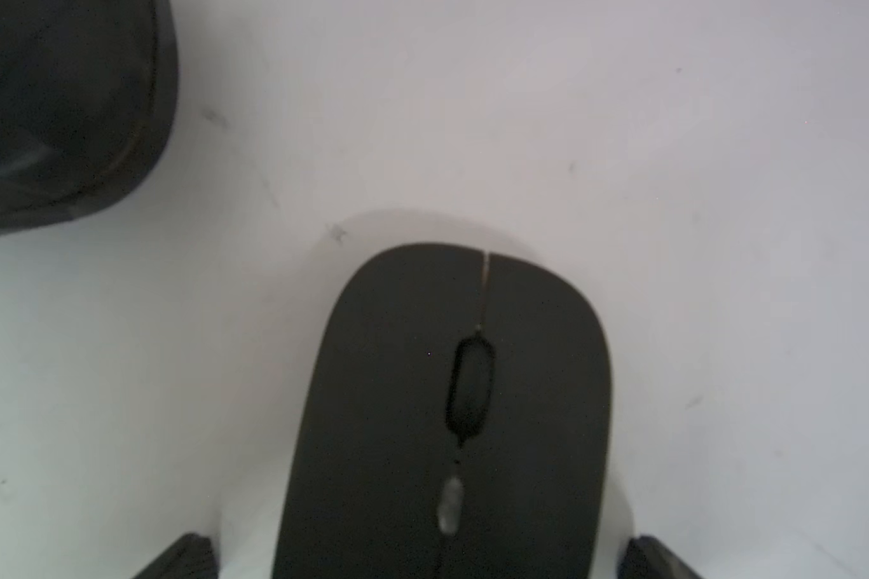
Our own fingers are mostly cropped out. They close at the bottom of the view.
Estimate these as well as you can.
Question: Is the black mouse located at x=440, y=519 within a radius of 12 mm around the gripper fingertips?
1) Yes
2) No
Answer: 2

